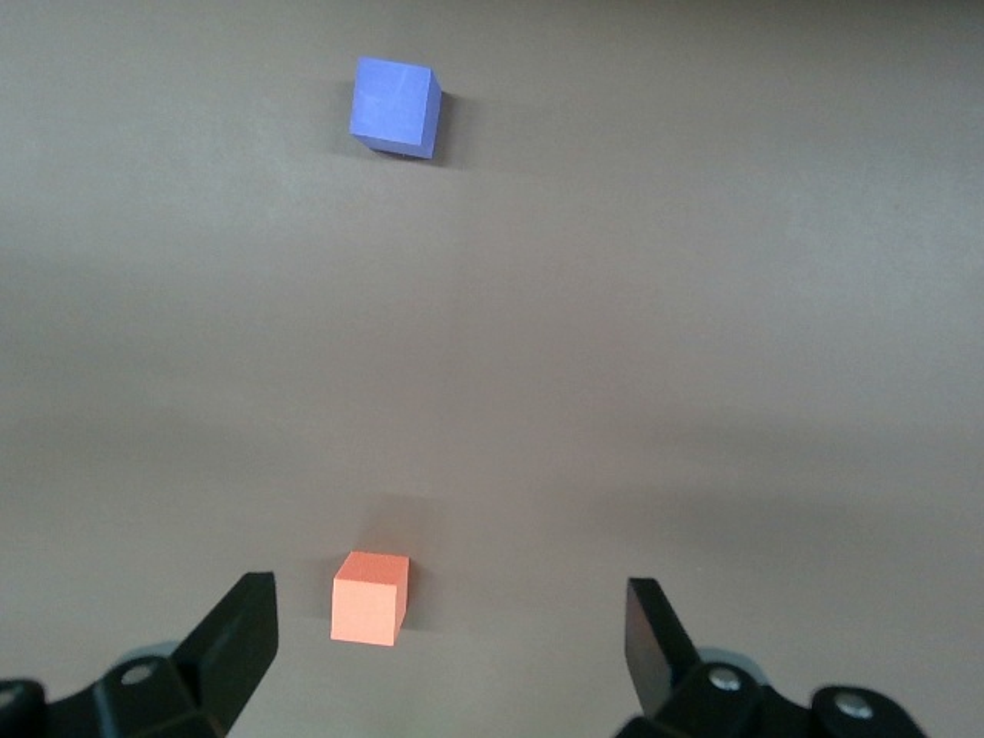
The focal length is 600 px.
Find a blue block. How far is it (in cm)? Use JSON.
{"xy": [397, 96], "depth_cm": 47.5}
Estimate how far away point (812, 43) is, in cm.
51.0
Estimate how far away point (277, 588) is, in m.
0.622
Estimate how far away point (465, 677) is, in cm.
63.2
